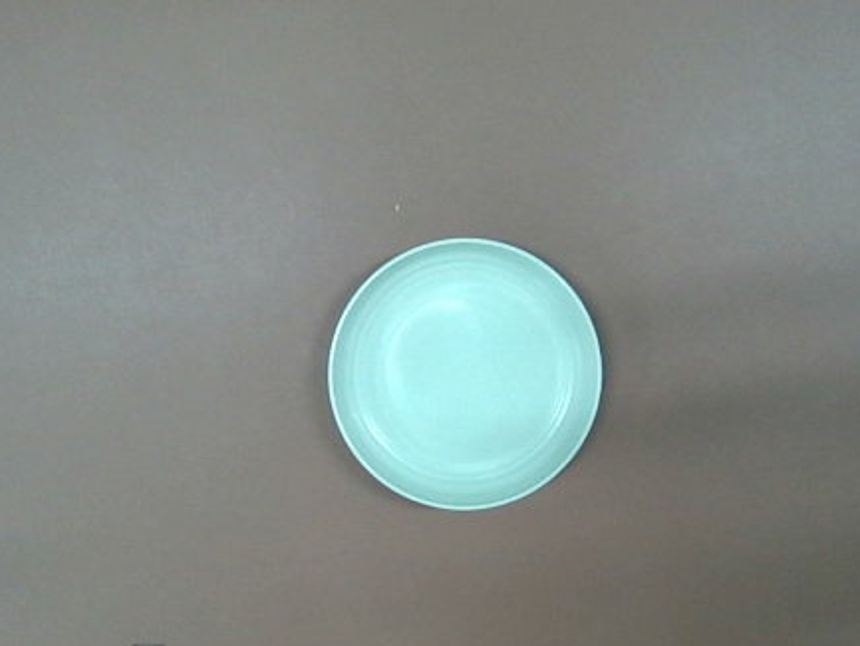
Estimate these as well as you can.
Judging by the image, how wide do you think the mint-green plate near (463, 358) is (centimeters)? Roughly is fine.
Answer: 19
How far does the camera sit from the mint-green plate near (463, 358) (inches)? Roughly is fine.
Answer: 21
